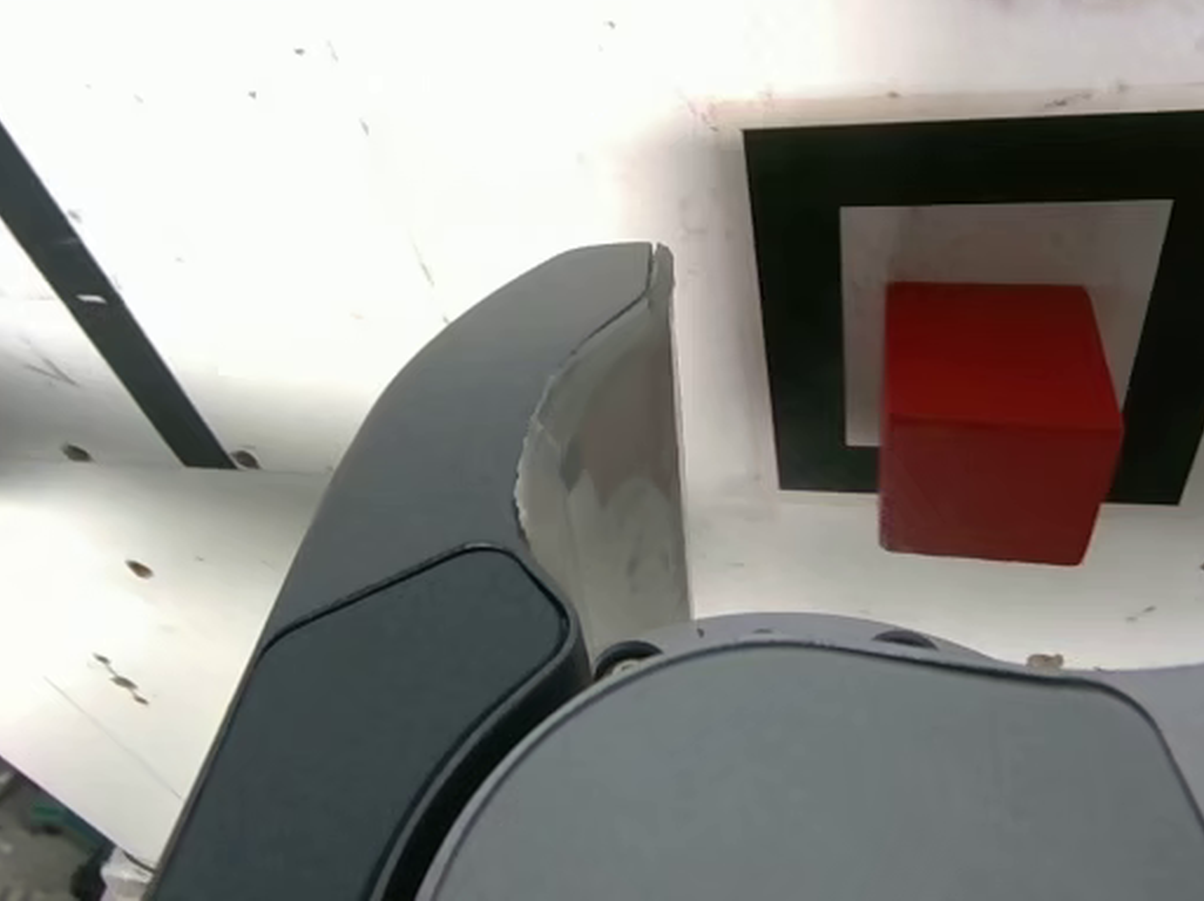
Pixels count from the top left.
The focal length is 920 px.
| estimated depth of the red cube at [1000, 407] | 16.5 cm |
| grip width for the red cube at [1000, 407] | 4.0 cm |
